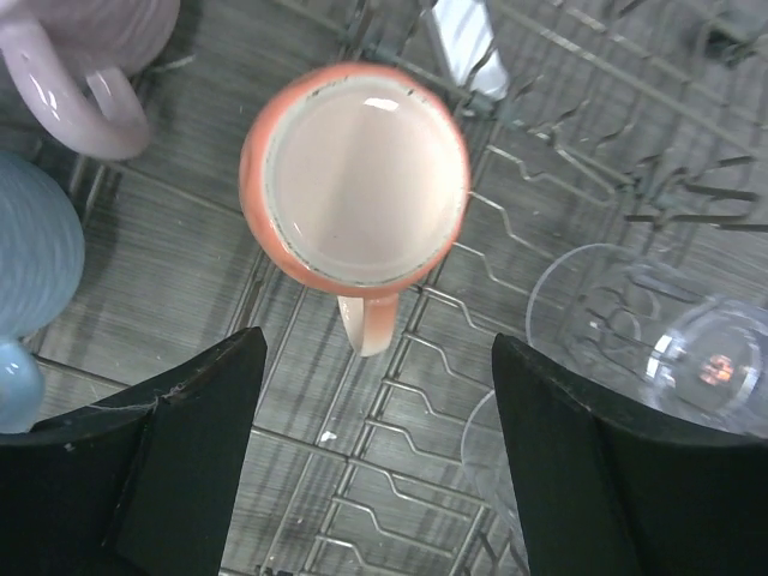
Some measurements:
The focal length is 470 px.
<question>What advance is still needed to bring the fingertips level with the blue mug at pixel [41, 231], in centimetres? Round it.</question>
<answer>Approx. 6 cm</answer>
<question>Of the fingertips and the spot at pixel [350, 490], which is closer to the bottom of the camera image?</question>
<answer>The spot at pixel [350, 490]</answer>
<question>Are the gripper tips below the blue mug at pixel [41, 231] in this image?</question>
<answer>Yes</answer>
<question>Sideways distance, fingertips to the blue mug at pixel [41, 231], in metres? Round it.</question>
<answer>Left by 0.14 m</answer>
